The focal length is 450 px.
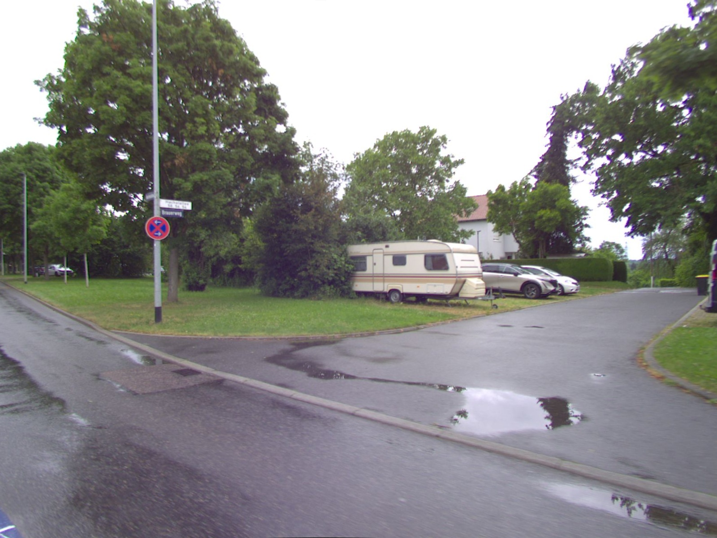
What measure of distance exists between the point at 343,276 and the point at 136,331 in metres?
9.49

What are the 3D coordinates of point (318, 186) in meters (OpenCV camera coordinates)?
(-1.65, -3.30, 18.23)

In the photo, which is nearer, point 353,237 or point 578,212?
point 353,237

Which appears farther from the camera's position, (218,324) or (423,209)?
(423,209)

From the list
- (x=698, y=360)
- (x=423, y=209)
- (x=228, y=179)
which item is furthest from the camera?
(x=423, y=209)

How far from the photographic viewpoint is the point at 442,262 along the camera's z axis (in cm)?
1651

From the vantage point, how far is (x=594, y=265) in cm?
3429

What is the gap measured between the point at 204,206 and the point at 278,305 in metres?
4.24

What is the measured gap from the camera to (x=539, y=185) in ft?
113

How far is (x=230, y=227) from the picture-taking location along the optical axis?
15.5 meters

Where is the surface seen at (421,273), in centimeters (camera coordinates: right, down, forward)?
(230, 15, 1698)

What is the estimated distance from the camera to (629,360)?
23.8 ft

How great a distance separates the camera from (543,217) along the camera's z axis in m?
34.4

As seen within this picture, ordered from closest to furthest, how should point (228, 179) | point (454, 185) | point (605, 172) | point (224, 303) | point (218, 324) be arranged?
1. point (218, 324)
2. point (228, 179)
3. point (224, 303)
4. point (454, 185)
5. point (605, 172)

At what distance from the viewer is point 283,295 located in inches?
746

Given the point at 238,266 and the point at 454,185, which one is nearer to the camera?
the point at 454,185

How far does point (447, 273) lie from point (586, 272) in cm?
2249

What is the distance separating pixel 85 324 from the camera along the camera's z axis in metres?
11.9

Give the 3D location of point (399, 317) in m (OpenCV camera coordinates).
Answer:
(1.11, 1.31, 12.55)

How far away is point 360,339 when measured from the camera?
414 inches

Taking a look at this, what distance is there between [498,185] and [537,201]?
11.7 feet

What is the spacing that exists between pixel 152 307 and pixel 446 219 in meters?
19.2

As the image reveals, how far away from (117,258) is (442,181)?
4020cm
